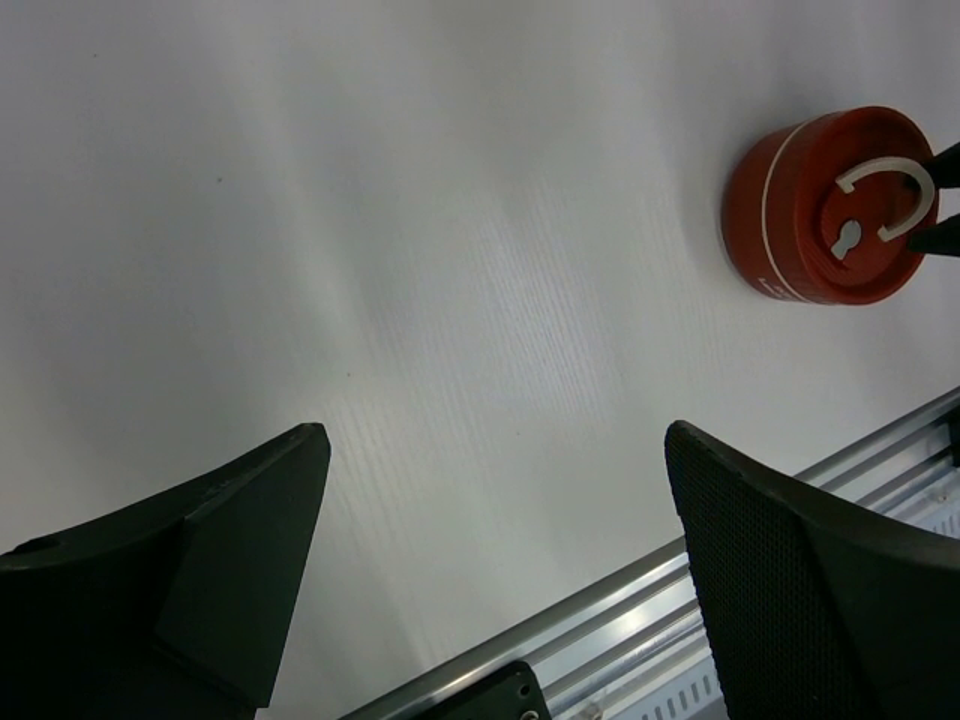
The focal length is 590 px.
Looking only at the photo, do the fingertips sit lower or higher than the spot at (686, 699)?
Higher.
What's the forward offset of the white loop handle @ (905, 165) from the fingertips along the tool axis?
Approximately 0.218 m.
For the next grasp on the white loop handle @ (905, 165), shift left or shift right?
Right.
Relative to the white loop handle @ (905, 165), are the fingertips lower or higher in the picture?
Lower.
